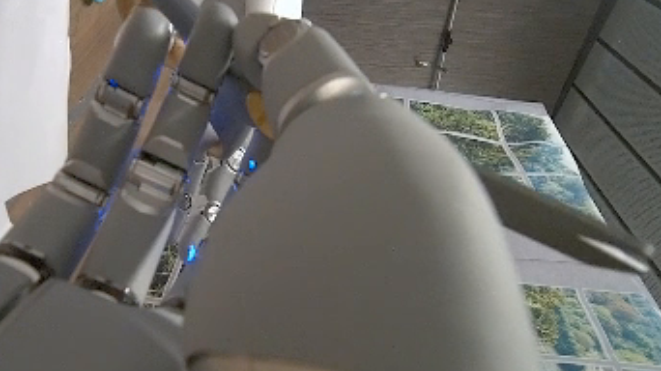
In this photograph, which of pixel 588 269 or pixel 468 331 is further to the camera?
pixel 588 269

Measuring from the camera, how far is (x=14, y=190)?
1.213 ft

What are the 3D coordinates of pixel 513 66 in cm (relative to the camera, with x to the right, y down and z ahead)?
(80.0, -49.9, 223.5)

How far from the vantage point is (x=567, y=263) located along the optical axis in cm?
73.5

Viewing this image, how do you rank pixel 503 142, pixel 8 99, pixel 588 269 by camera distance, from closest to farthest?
1. pixel 8 99
2. pixel 588 269
3. pixel 503 142

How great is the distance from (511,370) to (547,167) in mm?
987

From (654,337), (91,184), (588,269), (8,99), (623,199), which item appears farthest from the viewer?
(623,199)

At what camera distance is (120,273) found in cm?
9.5

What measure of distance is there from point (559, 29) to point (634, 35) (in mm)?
278

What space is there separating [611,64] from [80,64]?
213.8 cm

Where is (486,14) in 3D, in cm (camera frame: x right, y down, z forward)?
(64.3, -68.5, 210.7)

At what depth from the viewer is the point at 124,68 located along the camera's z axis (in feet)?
0.383

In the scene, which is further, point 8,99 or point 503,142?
point 503,142

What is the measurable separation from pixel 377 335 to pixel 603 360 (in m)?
0.669

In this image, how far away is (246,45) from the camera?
0.367 feet

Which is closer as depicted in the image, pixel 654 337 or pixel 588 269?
pixel 654 337

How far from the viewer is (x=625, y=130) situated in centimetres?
192.4

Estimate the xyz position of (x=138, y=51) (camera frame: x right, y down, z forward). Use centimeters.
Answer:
(-5.6, -3.7, 11.9)

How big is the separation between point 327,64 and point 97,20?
0.575 meters

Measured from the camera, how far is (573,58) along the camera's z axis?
88.25 inches

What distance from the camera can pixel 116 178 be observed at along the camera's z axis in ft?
0.367

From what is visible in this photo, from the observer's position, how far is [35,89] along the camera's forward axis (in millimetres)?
397

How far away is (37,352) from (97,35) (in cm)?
59.9
